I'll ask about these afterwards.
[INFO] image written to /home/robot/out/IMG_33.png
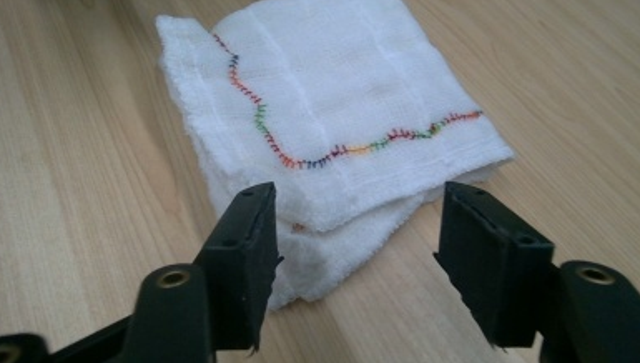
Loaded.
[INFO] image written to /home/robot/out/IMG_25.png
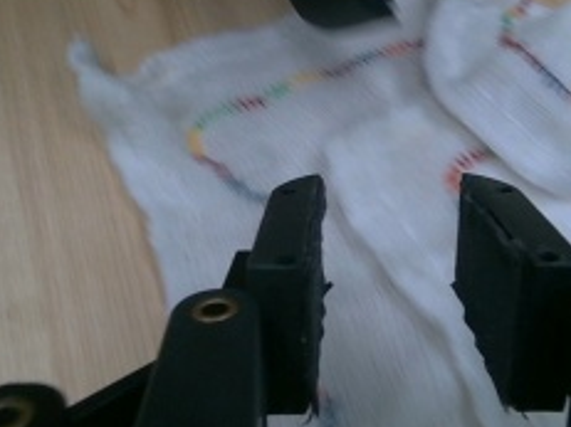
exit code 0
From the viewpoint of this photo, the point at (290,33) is 18.4 cm away.
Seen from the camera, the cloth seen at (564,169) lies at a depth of 14.5 cm.
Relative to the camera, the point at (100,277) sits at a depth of 14.4 cm.
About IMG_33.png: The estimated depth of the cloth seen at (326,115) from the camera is 16.3 cm.
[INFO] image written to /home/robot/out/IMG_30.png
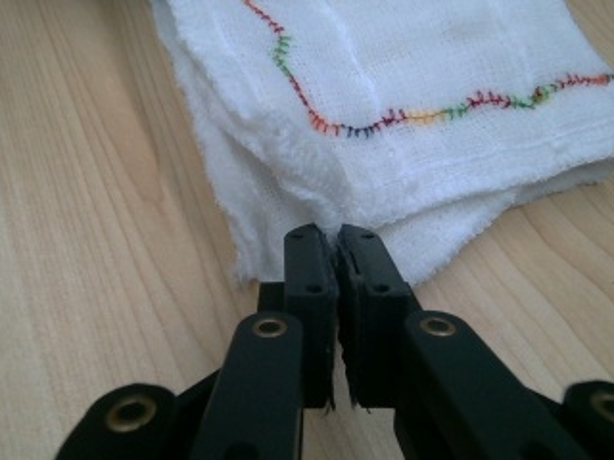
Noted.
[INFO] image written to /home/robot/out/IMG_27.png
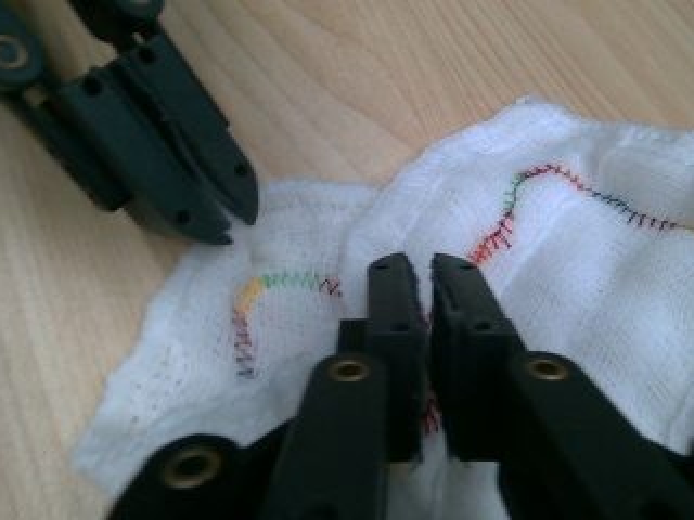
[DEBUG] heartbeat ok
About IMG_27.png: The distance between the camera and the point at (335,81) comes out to 14.8 cm.
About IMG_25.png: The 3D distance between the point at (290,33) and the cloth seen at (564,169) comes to 10.1 cm.
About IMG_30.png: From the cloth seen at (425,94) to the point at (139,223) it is 9.4 cm.
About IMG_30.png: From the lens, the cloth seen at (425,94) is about 12.9 cm away.
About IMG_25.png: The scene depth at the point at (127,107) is 16.7 cm.
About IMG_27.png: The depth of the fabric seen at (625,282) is 9.6 cm.
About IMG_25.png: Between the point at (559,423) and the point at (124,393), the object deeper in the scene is the point at (559,423).
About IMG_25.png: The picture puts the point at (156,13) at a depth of 18.5 cm.
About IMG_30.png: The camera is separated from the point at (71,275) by 10.9 cm.
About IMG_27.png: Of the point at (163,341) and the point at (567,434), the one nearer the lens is the point at (567,434).
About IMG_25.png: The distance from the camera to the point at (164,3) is 18.7 cm.
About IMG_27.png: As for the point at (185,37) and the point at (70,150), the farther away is the point at (185,37).
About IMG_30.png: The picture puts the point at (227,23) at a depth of 10.3 cm.
